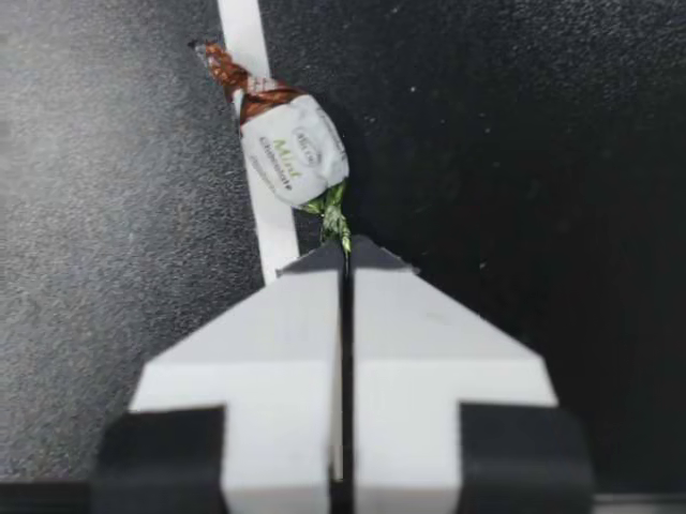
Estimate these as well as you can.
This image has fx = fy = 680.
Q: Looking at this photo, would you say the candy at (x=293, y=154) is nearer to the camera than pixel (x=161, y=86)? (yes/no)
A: yes
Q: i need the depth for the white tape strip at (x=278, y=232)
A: The white tape strip at (x=278, y=232) sits about 6.4 inches away.
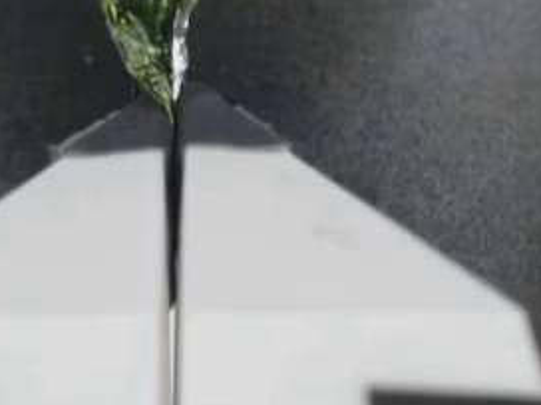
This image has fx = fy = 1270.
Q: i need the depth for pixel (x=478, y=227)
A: Pixel (x=478, y=227) sits about 15.0 inches away.
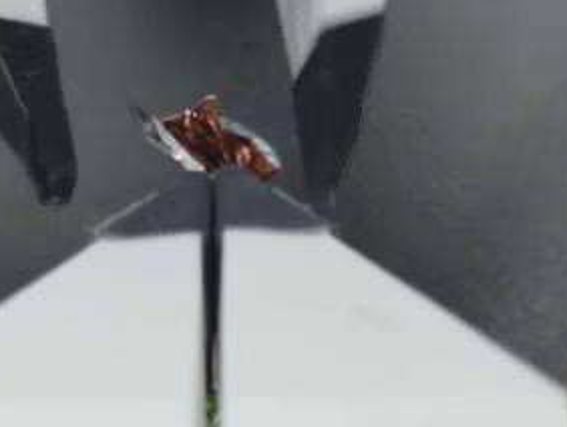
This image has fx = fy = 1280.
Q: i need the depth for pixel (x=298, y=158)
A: Pixel (x=298, y=158) sits about 18.4 inches away.
